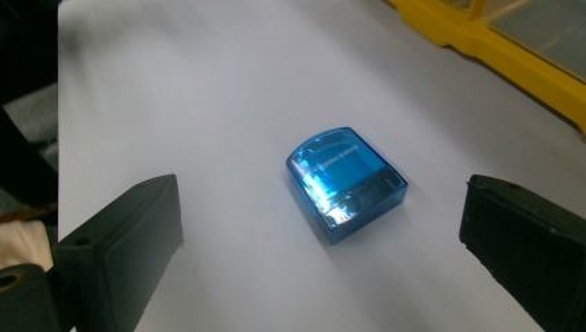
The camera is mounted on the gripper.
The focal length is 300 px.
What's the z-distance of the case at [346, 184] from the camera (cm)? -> 16.5 cm
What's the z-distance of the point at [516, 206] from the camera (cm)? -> 7.3 cm
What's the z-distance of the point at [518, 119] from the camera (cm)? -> 19.4 cm
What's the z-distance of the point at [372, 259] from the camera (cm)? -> 16.1 cm
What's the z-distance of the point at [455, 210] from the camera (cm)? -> 16.8 cm
